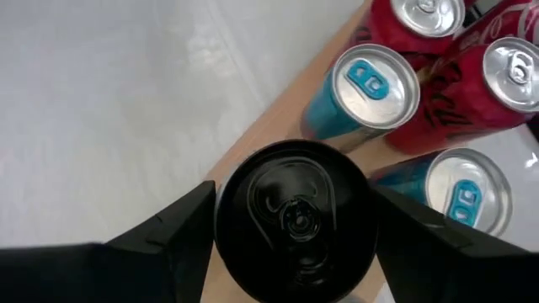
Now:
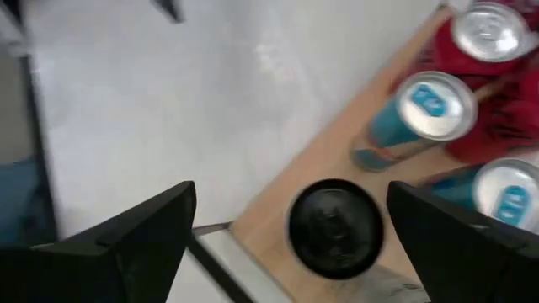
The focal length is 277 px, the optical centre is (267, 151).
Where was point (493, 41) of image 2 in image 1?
[432, 14]
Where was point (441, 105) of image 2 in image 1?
[382, 86]
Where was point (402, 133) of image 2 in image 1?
[340, 121]
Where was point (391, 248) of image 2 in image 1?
hidden
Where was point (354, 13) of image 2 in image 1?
out of view
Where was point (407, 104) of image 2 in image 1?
[343, 85]
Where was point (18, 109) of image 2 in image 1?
out of view
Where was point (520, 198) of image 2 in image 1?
[470, 194]
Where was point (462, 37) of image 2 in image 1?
[401, 8]
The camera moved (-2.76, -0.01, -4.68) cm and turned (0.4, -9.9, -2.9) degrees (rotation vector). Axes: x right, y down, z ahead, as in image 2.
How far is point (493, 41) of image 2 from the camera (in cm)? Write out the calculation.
Match in image 1: (432, 14)
Lens distortion: small
With the camera's turn undone = (432, 14) rotated by (-0.4, 9.9, 2.9) degrees = (512, 9)
Disparity in y = 9 − 41 = -32 px
Pixels from centre = 9 − 151 = -142 px
Depth = (focal length × move down − pixels from centre × move ahead) / disparity = (277 × (-0.01) − (-142) × (-4.68)) / (-32) = (-2.77 − 664.56) / (-32) = -667.33 / (-32) = 20.9 cm
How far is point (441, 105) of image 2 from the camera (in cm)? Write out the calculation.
Match in image 1: (382, 86)
Lens distortion: small
With the camera's turn undone = (382, 86) rotated by (-0.4, 9.9, 2.9) degrees = (446, 90)
Disparity in y = 90 − 105 = -15 px
Pixels from centre = 90 − 151 = -61 px
Depth = (focal length × move down − pixels from centre × move ahead) / disparity = (277 × (-0.01) − (-61) × (-4.68)) / (-15) = (-2.77 − 285.48) / (-15) = -288.25 / (-15) = 19.2 cm
